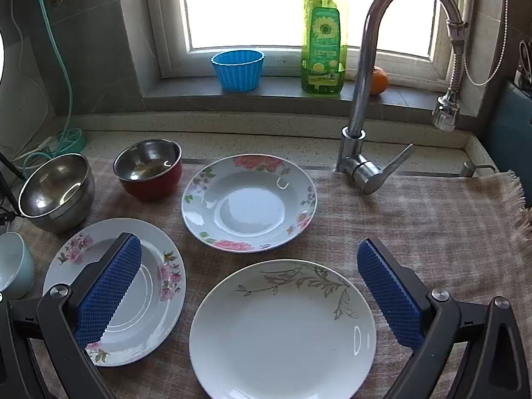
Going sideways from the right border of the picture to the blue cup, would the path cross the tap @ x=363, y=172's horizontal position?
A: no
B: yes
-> B
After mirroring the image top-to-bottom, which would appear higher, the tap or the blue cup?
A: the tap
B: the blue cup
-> A
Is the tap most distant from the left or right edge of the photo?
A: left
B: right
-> A
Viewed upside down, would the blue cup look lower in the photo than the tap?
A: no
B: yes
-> B
